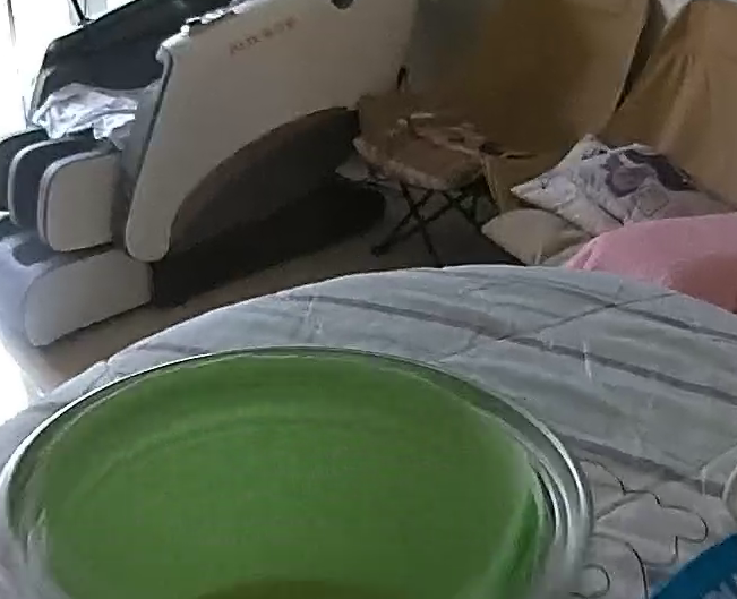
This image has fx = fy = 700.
Is the spot at 597,289 nearer to the camera than the cup at 297,573, or the other way round? -> The cup at 297,573
the depth at the spot at 299,451? -> 3.6in
Tell me how far into the scene the spot at 410,277 sits, measured from the camera. -> 15.3in
From where this photo was taken, how far away is the spot at 631,253? -> 32.7in
which of the spot at 497,82 and the spot at 607,68 does the camera see from farther away -> The spot at 497,82
